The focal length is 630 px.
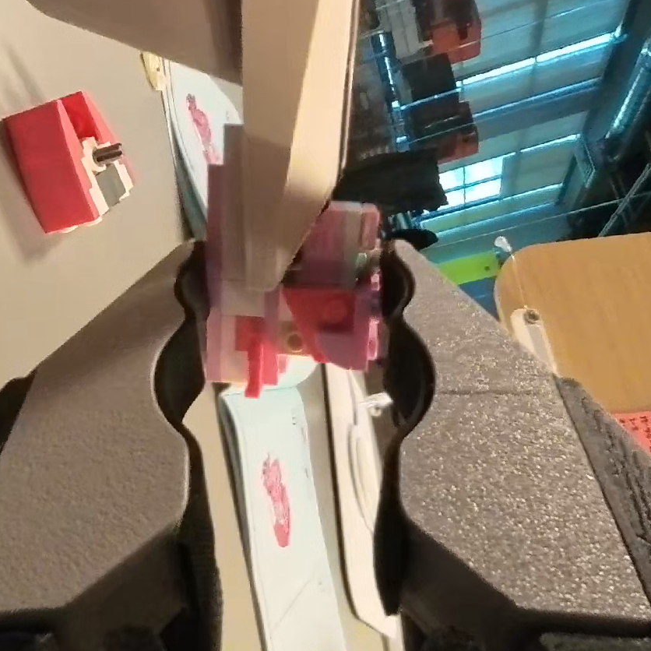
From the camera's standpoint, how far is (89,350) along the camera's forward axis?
0.098 meters

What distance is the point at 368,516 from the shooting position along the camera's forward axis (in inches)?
19.93

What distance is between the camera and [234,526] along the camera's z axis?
0.261 m

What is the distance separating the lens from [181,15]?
0.101 m

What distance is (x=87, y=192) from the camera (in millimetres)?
170

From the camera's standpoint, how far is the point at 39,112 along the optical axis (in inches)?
6.45

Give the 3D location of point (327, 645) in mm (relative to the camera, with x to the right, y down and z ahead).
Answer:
(0, 172, 344)

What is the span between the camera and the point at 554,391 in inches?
3.68

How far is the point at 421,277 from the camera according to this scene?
4.67 inches

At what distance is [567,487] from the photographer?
7.9 cm
